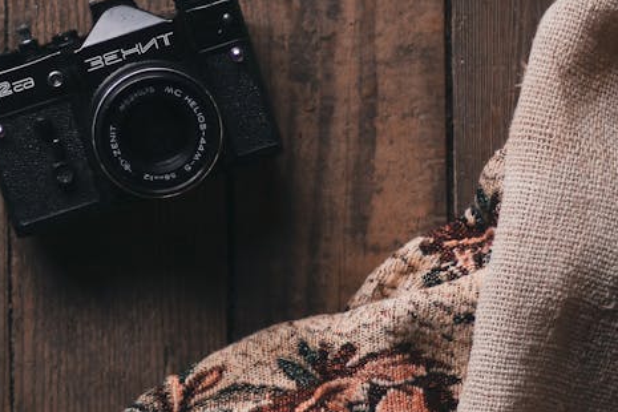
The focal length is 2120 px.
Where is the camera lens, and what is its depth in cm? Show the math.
Position in the image: (157, 130)
Endpoints: (113, 79), (198, 181)
Size in the image = √((198 − 113)² + (181 − 79)²) = 133 px
True size ≈ 6.3 cm
Depth = focal length × true size / size in the image = 2120 × 6.3 / 133 = 100.4 cm
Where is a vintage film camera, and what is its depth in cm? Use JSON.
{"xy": [124, 106], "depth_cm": 99.6}
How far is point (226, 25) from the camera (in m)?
1.018
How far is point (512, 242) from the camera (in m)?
0.951
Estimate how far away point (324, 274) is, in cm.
105.2
